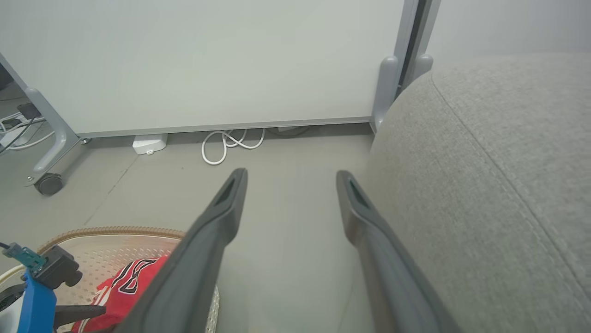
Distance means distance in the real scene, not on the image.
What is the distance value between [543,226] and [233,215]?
16.1 cm

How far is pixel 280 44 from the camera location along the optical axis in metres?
0.50

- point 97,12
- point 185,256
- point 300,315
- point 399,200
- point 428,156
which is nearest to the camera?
point 185,256

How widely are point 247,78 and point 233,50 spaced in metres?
0.07

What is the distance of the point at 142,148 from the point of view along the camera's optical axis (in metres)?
0.71

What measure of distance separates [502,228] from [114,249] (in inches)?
19.62

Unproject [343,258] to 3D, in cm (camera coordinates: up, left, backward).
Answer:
(-18.7, -9.8, -44.7)

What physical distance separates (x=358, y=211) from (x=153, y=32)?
23.94 inches

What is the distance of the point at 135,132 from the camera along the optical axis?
0.68 meters

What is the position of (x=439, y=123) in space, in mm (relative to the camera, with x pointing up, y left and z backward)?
(38, -134, -205)

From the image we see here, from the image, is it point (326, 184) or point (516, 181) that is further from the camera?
point (326, 184)

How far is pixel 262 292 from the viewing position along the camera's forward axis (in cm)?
41.7

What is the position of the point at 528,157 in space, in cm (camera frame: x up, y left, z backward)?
(0.5, -15.2, -13.9)

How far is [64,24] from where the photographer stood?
1.536ft

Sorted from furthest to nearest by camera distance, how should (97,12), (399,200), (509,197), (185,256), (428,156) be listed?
1. (97,12)
2. (399,200)
3. (428,156)
4. (509,197)
5. (185,256)

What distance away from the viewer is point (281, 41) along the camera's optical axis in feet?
1.64

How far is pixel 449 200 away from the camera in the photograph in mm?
167

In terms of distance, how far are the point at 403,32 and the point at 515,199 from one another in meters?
0.48

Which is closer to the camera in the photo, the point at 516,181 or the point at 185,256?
the point at 185,256

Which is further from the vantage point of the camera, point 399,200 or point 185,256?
point 399,200

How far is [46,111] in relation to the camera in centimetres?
62.2

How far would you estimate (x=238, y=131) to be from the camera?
0.76 m

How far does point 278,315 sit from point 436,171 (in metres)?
0.36
